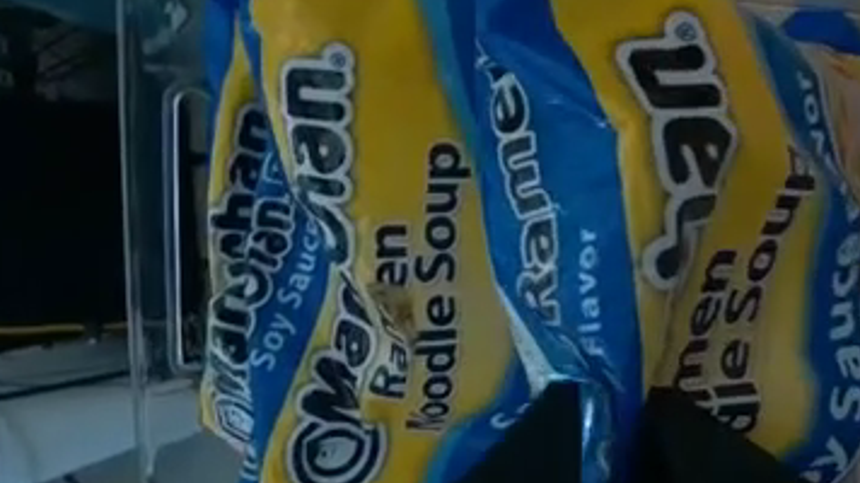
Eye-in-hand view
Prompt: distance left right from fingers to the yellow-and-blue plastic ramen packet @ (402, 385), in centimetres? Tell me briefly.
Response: 3.8 cm left, roughly.

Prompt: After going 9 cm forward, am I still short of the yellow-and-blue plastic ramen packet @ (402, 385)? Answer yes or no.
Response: no

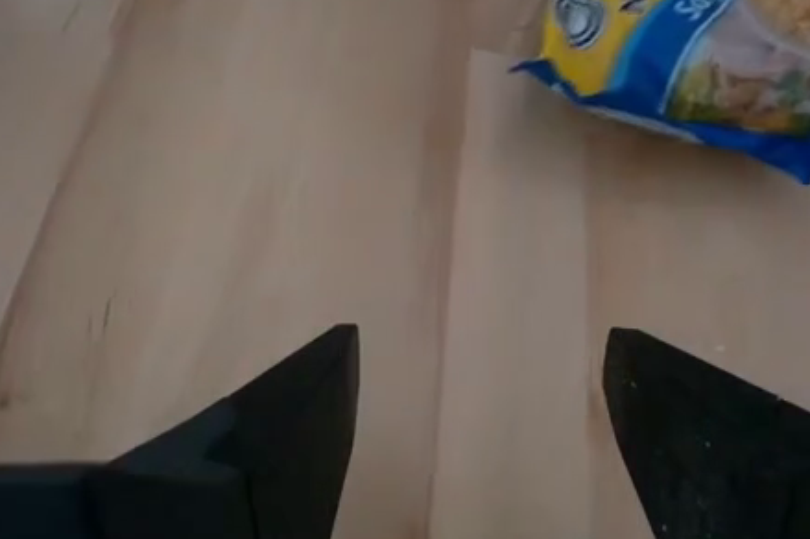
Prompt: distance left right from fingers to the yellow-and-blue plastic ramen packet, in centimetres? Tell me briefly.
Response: 7.9 cm right, roughly.

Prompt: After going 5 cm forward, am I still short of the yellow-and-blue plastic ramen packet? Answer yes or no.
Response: yes

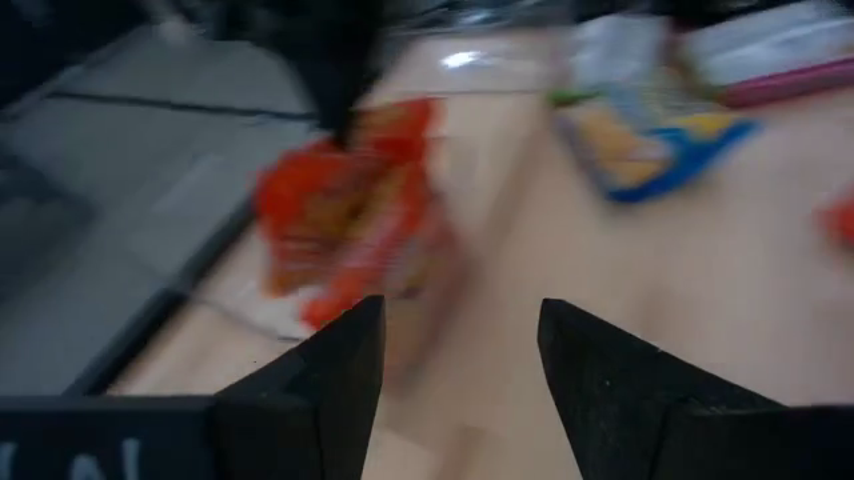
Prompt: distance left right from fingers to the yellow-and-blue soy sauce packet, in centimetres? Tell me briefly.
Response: 16.8 cm right, roughly.

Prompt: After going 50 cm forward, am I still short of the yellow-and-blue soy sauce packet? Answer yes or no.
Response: no

